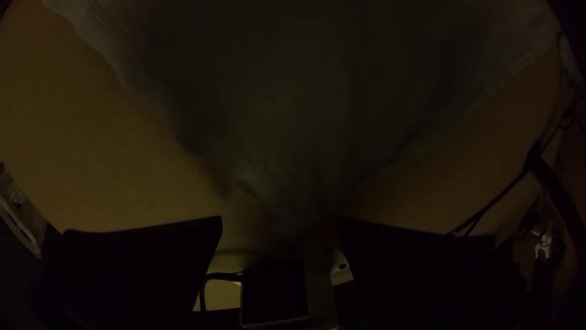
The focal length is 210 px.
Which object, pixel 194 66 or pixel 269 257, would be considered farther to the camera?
pixel 269 257

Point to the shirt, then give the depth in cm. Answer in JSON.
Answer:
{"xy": [293, 122], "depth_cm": 9.3}

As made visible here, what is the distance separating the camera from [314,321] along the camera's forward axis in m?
0.12

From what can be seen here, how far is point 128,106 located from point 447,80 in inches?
6.42

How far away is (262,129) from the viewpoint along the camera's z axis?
0.09 metres

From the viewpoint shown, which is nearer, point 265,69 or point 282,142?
point 265,69

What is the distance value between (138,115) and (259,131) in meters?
0.06

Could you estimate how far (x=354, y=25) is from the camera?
6.7 cm

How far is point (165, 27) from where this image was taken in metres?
0.06

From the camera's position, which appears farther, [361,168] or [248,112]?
[361,168]

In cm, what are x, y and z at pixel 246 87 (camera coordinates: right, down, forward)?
(-1.3, -3.3, 8.2)

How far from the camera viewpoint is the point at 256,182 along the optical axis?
11.2 cm

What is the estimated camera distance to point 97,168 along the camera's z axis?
100mm

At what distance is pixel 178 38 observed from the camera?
6.6 cm

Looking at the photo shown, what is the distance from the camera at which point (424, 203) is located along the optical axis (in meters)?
0.13

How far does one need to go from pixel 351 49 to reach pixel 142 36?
8.8 centimetres

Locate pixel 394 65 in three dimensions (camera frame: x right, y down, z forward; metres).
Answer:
(0.051, -0.046, 0.077)

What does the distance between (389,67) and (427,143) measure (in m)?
0.05
